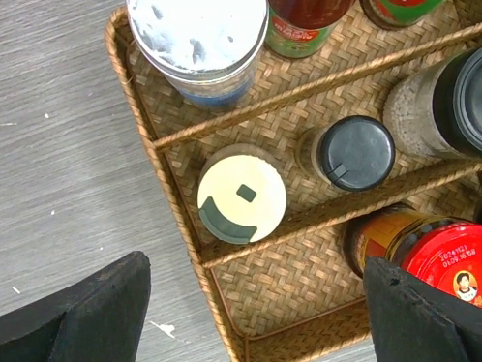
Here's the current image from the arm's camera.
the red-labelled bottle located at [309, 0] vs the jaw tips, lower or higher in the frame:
Higher.
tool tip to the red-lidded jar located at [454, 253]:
10.8 cm.
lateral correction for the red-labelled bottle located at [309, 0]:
Right.
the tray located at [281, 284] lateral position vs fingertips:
1.8 cm to the right.
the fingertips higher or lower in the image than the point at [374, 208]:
Lower.
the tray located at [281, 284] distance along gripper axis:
9.1 cm.
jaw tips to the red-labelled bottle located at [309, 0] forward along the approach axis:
12.6 cm.
